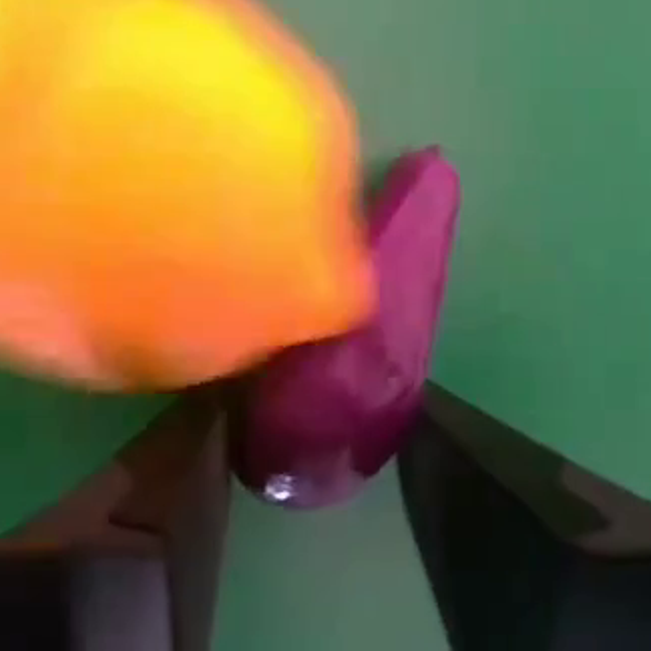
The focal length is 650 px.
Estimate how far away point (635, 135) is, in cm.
11.2
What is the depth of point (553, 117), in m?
0.11
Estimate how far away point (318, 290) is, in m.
0.08
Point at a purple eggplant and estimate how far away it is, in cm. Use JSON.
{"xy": [362, 338], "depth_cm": 8.9}
